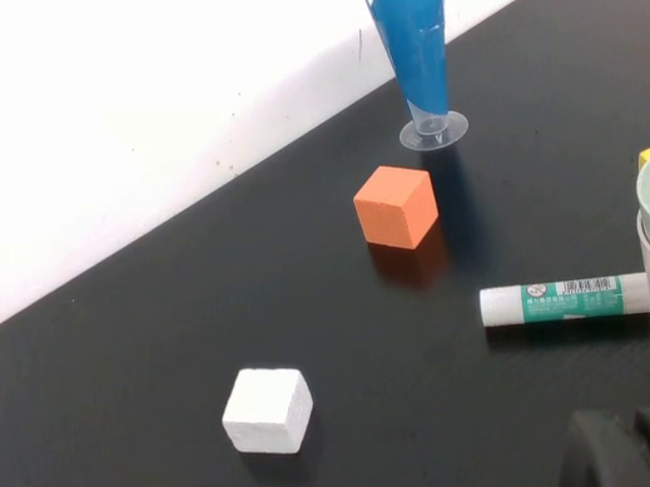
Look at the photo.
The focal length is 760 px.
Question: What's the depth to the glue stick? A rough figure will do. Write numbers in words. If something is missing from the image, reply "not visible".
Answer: Three hundred eighty-eight millimetres.

